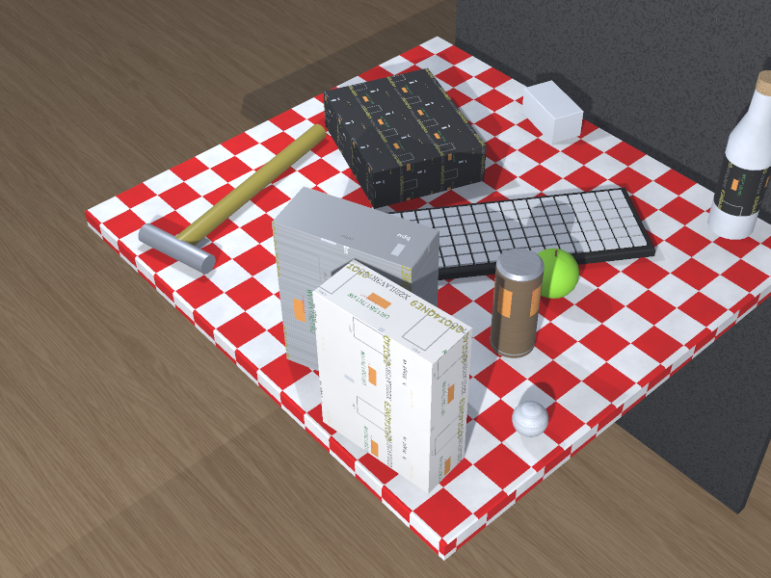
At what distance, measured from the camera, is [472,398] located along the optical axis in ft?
4.054

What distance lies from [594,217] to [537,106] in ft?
0.769

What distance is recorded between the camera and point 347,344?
42.59 inches

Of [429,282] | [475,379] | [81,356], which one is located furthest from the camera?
[81,356]

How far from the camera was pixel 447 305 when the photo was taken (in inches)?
52.85

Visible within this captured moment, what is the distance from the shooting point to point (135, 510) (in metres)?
1.902

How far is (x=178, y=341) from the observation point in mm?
2191

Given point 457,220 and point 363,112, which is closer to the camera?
point 457,220

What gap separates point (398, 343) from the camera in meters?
1.019

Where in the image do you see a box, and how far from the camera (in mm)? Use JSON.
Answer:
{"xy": [552, 112], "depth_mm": 1558}

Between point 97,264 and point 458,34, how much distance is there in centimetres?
98.8

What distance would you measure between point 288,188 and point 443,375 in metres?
0.562

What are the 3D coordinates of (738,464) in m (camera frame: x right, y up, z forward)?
(0.592, -0.295, 1.816)

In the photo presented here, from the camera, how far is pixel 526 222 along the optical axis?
56.23 inches

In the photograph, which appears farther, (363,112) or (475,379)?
(363,112)

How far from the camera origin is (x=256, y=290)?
1366mm

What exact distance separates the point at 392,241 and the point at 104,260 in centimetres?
140.4

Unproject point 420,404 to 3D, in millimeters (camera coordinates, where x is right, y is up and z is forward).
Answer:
(34, -112, 1051)
